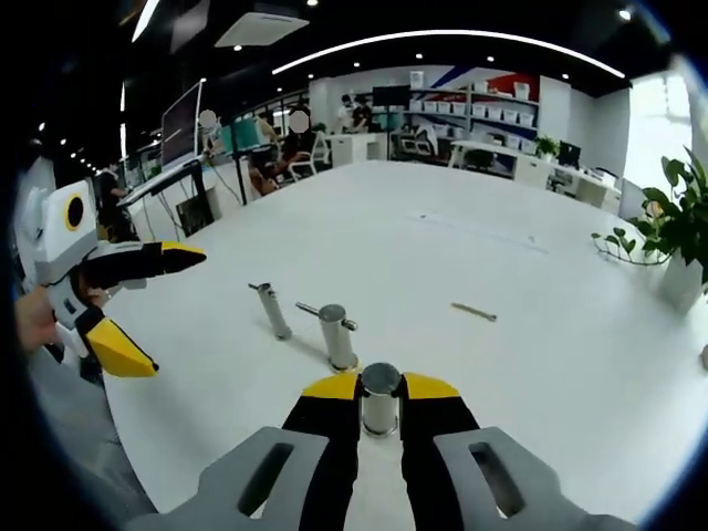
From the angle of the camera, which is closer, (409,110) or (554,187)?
(554,187)

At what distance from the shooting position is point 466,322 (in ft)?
0.738

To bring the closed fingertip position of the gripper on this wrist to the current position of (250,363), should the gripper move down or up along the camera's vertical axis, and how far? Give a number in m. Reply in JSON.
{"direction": "down", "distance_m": 0.027}

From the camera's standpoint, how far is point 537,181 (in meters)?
2.129

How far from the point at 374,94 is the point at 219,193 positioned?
3.068 metres

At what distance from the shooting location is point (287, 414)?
0.498ft

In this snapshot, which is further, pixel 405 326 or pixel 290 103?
pixel 290 103

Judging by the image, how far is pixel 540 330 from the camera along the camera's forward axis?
7.98 inches

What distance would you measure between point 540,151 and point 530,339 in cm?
342.4

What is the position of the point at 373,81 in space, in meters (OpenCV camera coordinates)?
(0.099, -4.591, 4.353)

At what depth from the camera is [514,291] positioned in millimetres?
258

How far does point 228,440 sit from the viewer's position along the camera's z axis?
0.123 meters

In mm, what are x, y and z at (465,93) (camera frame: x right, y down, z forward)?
(2100, -3864, 3739)

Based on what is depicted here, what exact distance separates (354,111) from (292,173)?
302.9 centimetres

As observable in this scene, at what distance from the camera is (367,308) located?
0.822 feet

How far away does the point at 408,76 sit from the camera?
401.7 centimetres

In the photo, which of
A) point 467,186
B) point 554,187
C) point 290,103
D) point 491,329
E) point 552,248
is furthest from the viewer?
point 290,103

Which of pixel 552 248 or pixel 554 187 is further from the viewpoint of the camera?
pixel 554 187

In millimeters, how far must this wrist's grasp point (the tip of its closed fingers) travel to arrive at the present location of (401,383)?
23

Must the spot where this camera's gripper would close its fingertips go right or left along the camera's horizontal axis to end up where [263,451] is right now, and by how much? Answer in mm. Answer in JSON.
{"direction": "left", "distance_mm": 34}

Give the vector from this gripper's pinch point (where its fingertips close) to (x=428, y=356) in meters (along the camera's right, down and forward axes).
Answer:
(0.049, 0.016, 0.070)

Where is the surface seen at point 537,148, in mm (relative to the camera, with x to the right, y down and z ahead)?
(2379, -1717, 2359)

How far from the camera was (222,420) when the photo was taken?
0.137m

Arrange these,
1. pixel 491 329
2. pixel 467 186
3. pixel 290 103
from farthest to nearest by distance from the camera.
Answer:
1. pixel 290 103
2. pixel 467 186
3. pixel 491 329

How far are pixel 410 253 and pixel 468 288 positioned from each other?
0.336 feet

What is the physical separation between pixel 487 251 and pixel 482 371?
216mm

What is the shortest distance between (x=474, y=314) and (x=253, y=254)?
0.336 m
